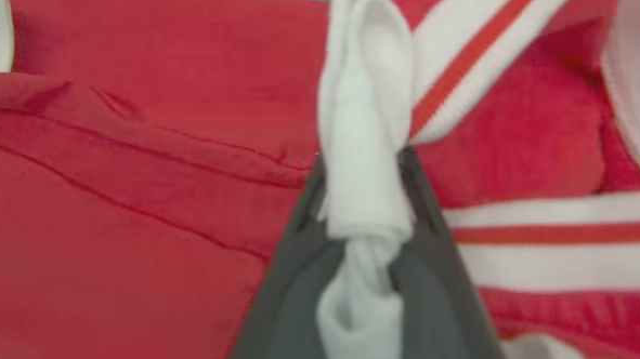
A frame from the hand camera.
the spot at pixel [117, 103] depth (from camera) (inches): 8.0
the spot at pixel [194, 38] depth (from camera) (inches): 8.2
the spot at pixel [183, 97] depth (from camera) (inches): 8.1
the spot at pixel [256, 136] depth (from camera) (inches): 7.7
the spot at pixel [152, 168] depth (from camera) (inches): 7.7
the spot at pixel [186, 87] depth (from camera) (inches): 8.1
